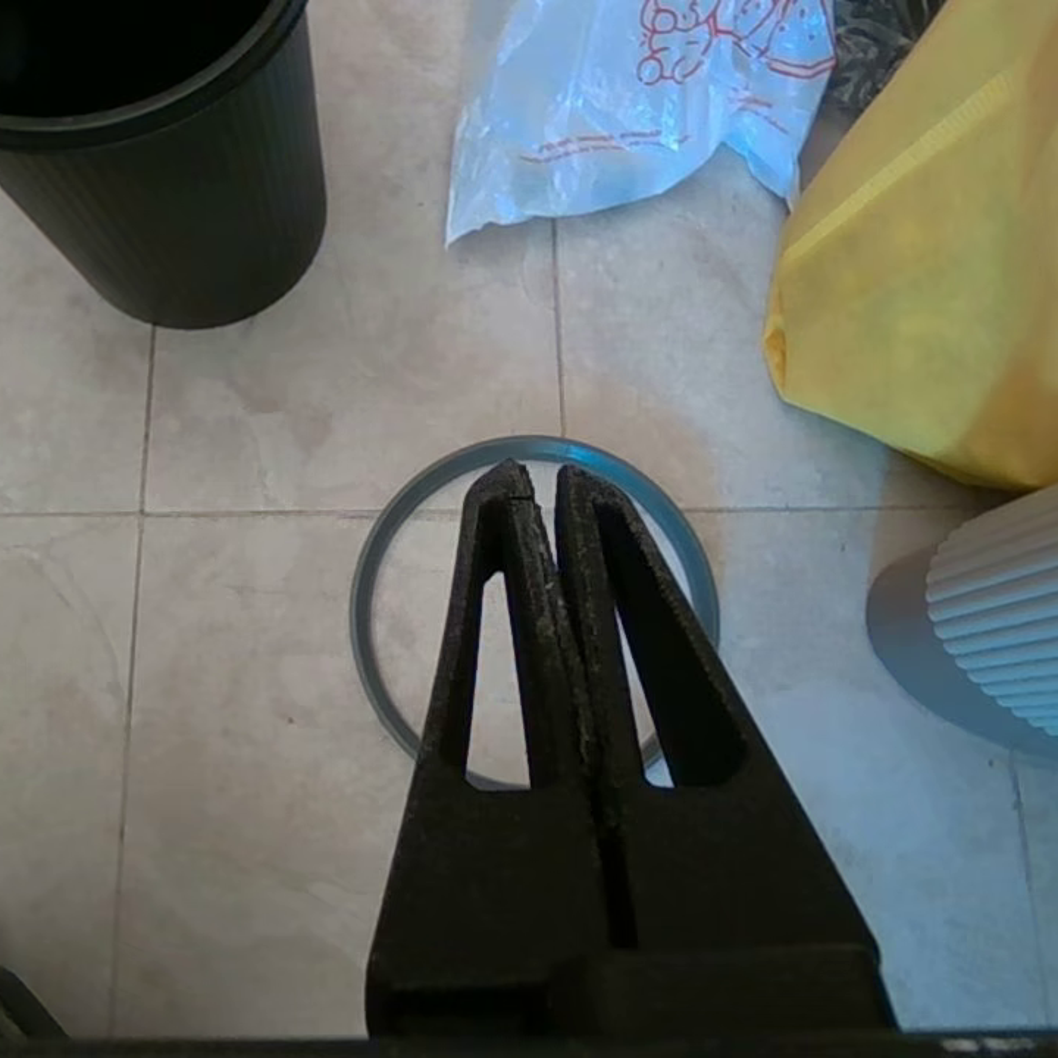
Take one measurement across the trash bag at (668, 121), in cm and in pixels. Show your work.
Physical size ≈ 25.5 cm
Edge pixels: (460, 121), (811, 121)
Size in the image = 811 − 460 = 351 px
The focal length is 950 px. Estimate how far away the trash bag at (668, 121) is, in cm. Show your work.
Depth = focal length × physical size ÷ size in the image = 950 × 25.5 ÷ 351 = 69.0 cm
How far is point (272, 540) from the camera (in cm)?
67.2
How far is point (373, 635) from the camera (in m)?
0.657
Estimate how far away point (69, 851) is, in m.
0.623
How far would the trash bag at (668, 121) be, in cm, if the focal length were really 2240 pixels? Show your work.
Depth = focal length × physical size ÷ size in the image = 2240 × 25.5 ÷ 351 = 162.7 cm
